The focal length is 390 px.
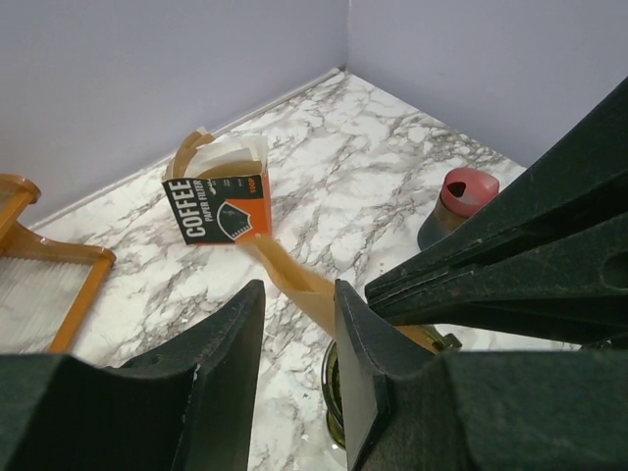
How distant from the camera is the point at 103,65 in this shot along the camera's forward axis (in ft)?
1.856

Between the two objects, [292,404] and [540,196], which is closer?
[540,196]

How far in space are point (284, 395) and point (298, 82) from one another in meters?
0.695

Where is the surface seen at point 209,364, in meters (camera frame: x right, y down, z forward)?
(-0.021, 0.025, 0.076)

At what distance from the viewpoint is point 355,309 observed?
0.110 m

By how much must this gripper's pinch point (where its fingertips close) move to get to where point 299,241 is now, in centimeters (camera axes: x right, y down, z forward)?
(-2.1, -1.6, 46.5)

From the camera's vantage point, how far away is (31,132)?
55.2cm

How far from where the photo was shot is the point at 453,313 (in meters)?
0.128

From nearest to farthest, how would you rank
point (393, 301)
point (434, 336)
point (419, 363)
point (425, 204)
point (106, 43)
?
point (419, 363)
point (393, 301)
point (434, 336)
point (106, 43)
point (425, 204)

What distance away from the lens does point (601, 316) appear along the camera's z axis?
4.39 inches

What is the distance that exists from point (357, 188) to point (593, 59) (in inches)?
16.42

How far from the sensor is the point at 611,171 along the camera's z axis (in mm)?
83

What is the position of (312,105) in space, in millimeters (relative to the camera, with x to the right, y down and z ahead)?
(-10, -296, 843)

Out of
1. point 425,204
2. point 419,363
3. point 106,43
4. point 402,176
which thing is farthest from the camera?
point 402,176

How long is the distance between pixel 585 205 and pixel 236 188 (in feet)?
1.554

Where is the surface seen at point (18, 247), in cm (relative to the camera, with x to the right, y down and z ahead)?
(-44.3, 1.1, 56.3)

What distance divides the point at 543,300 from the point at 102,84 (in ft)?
2.179

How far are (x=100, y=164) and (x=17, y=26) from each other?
23.1 cm

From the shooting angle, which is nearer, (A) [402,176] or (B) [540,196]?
(B) [540,196]

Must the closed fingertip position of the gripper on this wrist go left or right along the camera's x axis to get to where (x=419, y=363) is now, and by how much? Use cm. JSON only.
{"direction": "right", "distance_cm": 2.6}

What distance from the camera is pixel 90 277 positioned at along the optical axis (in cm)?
54.0

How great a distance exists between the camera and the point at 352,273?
0.581 meters

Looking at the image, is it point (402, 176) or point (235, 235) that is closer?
point (235, 235)

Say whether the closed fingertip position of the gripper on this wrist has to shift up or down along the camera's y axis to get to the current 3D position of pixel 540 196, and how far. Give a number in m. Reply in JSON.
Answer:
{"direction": "up", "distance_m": 0.030}

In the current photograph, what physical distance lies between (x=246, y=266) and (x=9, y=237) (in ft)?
1.113

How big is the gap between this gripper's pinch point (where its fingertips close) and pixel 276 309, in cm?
40.4

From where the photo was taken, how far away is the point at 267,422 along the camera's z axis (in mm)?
452
